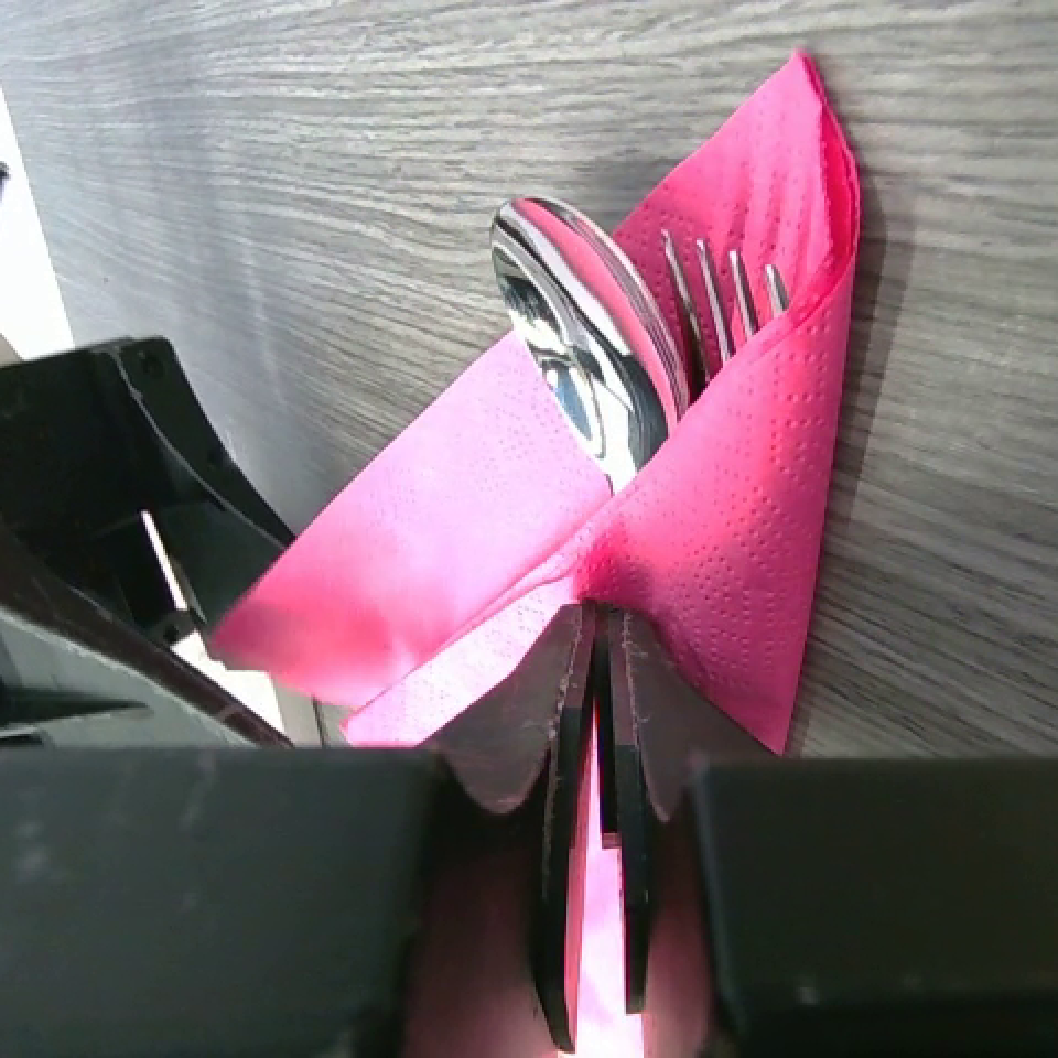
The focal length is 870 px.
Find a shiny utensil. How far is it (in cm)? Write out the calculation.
Pixel: (585, 314)
Edges: (519, 198), (659, 446)
Span in the image = sqrt((659 - 519)^2 + (446 - 198)^2) = 285 px
Actual span: about 3.7 cm
Depth = focal length * actual span / span in the image = 870 * 3.7 / 285 = 11.3 cm
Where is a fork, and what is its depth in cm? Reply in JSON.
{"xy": [697, 364], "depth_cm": 11.9}
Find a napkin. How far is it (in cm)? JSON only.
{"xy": [424, 583], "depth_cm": 18.6}
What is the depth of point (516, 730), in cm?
9.0
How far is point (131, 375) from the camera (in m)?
0.237
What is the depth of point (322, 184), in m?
0.196
